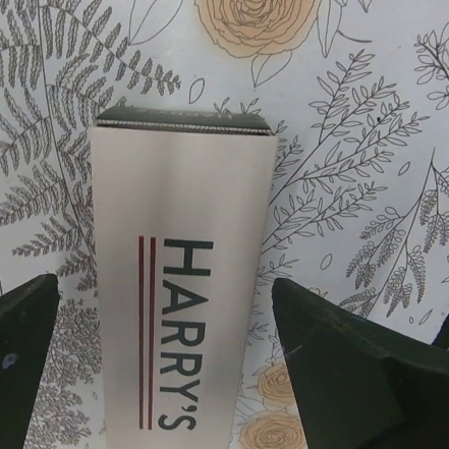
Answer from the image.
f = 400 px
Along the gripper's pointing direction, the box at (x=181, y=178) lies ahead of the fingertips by 1.1 cm.
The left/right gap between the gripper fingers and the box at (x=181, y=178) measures 0.5 cm to the right.
